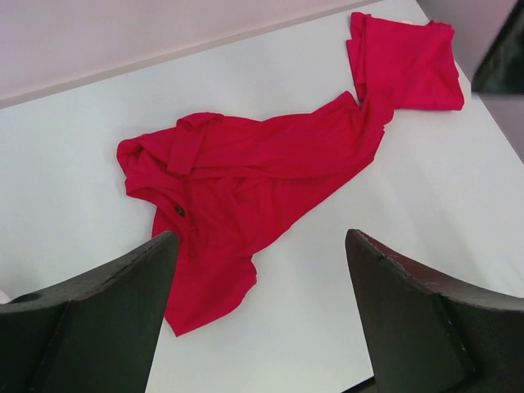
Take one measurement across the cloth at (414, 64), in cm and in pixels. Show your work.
True size ~ 22.3 cm
Endpoints: (349, 57), (456, 70)
Size in the image = sqrt((456 - 349)**2 + (70 - 57)**2) = 108 px
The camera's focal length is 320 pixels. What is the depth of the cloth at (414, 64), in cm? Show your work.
Distance = focal length * true size / size in the image = 320 * 22.3 / 108 = 66.1 cm
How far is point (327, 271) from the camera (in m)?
0.571
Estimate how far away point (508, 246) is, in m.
0.608
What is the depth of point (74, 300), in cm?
7.0
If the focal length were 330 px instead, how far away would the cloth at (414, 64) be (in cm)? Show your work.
Distance = focal length * true size / size in the image = 330 * 22.3 / 108 = 68.1 cm
